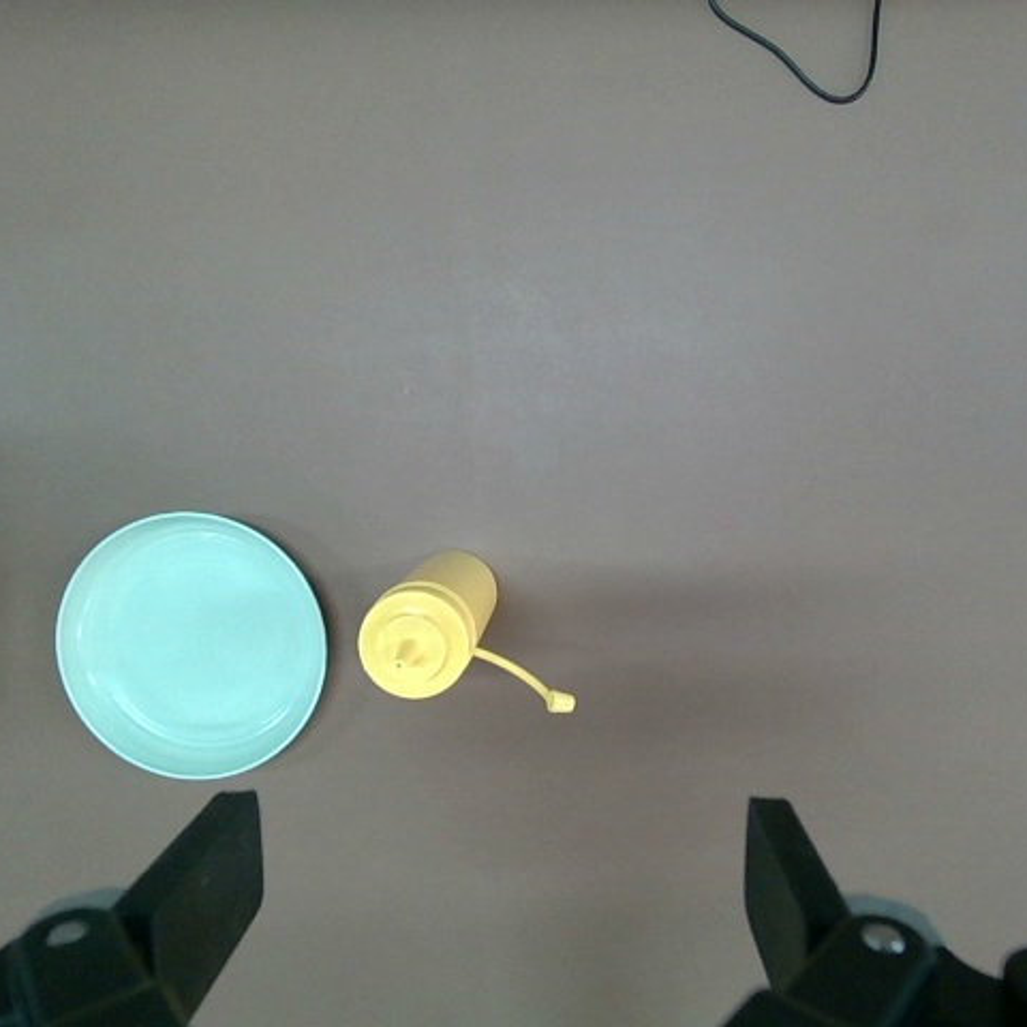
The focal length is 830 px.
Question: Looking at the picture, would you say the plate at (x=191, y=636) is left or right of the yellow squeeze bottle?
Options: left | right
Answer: left

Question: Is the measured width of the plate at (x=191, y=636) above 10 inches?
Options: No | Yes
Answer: No

